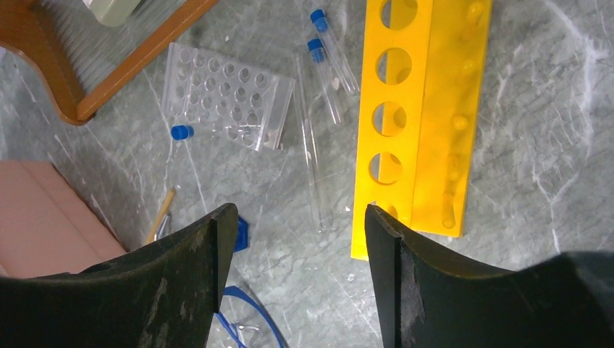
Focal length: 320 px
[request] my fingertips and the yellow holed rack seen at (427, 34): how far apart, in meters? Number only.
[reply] 0.126
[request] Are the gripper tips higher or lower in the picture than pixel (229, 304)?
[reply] higher
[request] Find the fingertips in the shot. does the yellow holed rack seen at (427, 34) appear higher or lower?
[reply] higher
